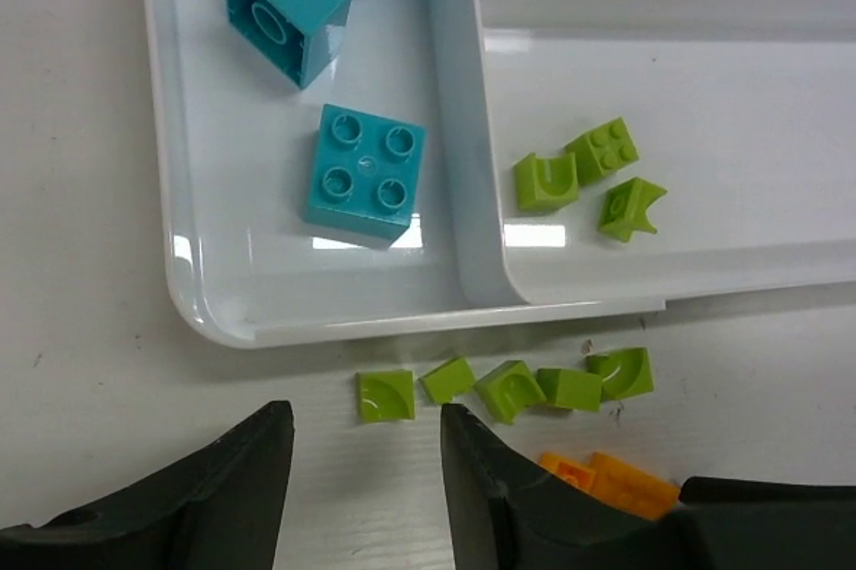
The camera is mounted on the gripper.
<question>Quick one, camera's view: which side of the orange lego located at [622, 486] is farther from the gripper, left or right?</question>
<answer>right</answer>
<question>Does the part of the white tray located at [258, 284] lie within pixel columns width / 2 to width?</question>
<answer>no</answer>
